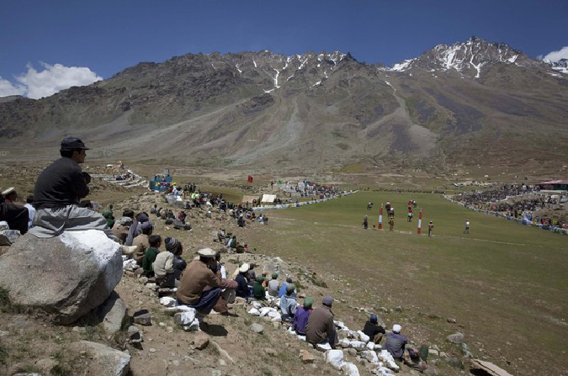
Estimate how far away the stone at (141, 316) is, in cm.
630.9
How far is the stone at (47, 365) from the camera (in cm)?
416.8
